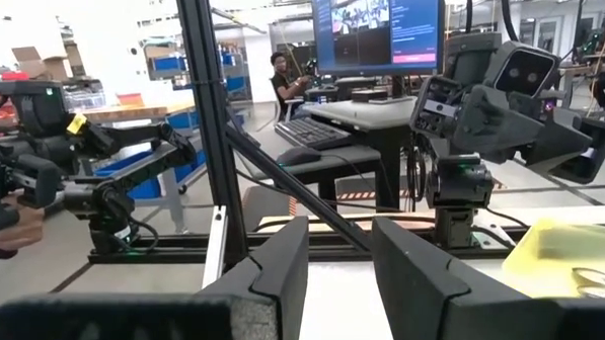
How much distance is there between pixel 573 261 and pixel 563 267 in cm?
2.3

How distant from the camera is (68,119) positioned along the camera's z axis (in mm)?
506

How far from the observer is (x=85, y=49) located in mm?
3485

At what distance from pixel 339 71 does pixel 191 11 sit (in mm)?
878

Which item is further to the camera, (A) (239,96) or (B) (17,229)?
(A) (239,96)

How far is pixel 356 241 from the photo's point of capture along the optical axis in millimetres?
516

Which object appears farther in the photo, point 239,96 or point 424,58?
point 239,96

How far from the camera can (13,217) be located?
425mm

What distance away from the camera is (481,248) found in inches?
19.23

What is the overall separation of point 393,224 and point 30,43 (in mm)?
4638

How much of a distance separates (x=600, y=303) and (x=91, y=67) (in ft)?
14.164

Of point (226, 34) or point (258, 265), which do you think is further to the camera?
point (226, 34)

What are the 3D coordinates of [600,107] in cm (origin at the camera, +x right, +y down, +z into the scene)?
(346.8, -72.6, 371.7)

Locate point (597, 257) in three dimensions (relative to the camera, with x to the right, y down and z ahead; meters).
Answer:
(0.406, 0.121, 0.437)

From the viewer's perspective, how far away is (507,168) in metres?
3.140

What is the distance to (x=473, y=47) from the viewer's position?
0.366 meters

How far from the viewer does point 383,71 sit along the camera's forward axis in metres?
1.021

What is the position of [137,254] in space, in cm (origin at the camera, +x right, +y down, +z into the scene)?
(-29.4, 15.1, 58.4)

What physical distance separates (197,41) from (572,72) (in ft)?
16.374

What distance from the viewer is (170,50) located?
440.5cm

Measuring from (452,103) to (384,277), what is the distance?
262 mm

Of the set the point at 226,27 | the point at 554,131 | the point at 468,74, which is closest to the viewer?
the point at 554,131

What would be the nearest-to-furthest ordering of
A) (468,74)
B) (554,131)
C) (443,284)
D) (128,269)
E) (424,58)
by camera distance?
(443,284)
(554,131)
(468,74)
(128,269)
(424,58)
